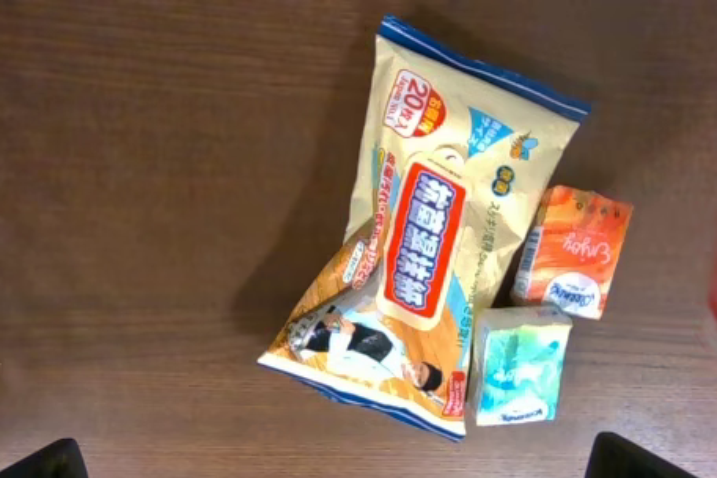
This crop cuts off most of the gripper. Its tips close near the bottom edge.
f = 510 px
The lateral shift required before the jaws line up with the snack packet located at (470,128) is 7.7 cm right.
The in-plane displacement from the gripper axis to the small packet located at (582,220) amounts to 14.9 cm right and 3.1 cm down.
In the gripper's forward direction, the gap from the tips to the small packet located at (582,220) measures 22.9 cm.
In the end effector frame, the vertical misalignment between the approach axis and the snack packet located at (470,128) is 2.2 cm up.
